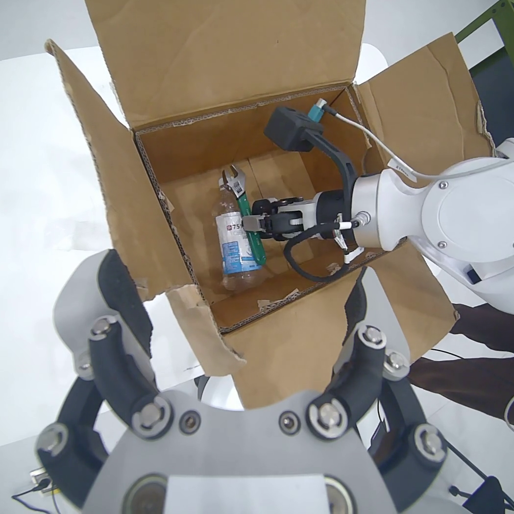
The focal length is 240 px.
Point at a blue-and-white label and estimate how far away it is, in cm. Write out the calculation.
Pixel: (236, 252)
Edge pixels: (233, 212), (242, 271)
Apparent size = √((242 − 233)² + (271 − 212)²) = 60 px
Real size ≈ 9.0 cm
Depth = focal length × real size ÷ apparent size = 240 × 9.0 ÷ 60 = 36.0 cm
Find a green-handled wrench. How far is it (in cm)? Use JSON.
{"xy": [234, 180], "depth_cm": 37.9}
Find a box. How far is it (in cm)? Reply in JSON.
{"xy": [202, 72], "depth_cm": 22.9}
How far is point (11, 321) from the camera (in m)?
0.323
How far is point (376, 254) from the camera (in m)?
0.306
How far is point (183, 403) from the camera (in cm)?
6.1
